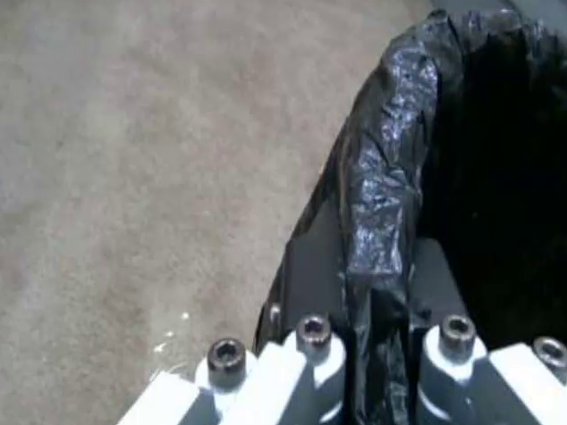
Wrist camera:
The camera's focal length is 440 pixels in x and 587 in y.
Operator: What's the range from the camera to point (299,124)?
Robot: It's 82.4 cm away.
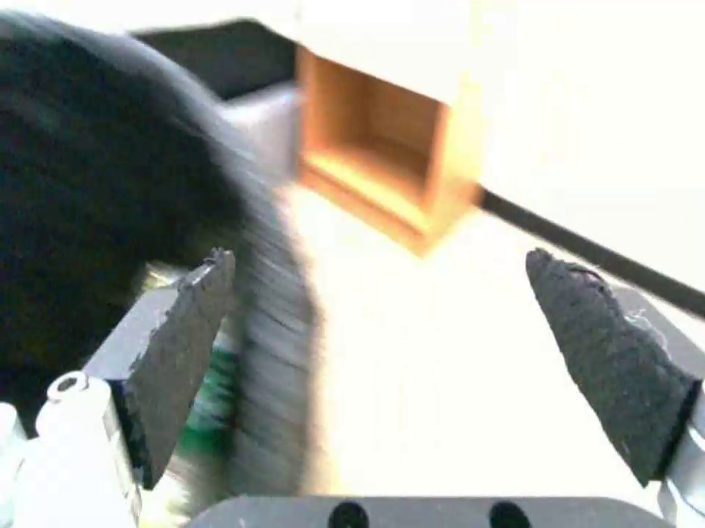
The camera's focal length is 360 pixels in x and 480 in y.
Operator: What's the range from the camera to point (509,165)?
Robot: It's 95.2 cm away.
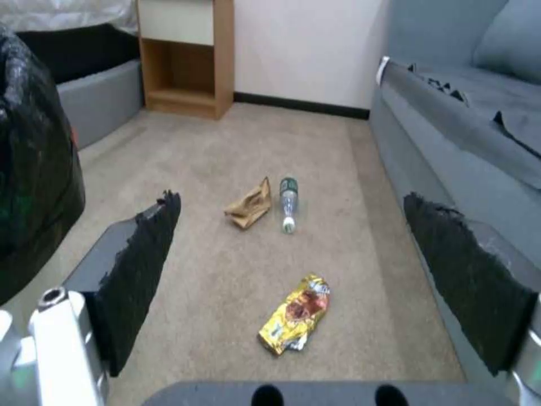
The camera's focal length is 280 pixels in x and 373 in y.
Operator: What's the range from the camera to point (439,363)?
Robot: It's 51.2 cm away.
